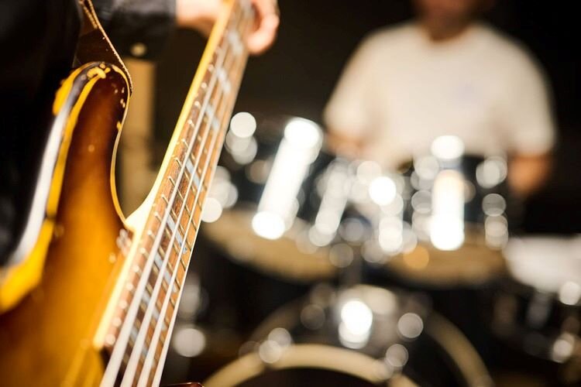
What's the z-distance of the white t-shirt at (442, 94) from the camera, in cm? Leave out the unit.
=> 232.0
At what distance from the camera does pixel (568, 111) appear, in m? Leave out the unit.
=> 2.778
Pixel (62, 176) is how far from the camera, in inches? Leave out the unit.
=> 39.6
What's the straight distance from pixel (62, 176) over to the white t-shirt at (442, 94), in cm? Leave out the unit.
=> 145.1
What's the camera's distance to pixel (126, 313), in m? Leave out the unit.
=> 0.998
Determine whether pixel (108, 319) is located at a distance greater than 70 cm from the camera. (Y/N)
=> Y
